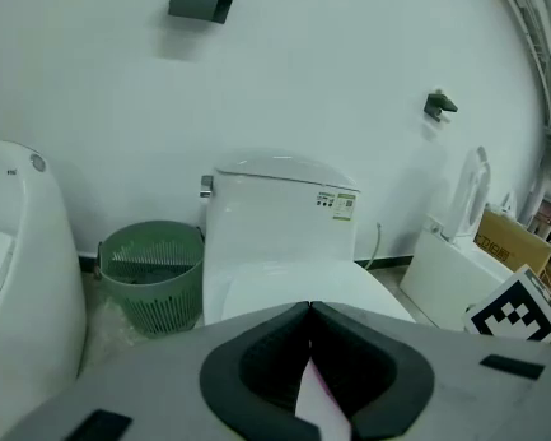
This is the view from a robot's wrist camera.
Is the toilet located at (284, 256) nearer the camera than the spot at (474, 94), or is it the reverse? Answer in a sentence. It's the toilet located at (284, 256).
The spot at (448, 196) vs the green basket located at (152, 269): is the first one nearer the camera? nope
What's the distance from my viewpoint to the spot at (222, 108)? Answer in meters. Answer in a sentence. It's 0.594 m away.
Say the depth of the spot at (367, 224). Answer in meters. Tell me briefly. Roughly 1.010 m from the viewpoint.
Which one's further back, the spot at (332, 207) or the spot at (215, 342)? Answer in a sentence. My answer is the spot at (332, 207).
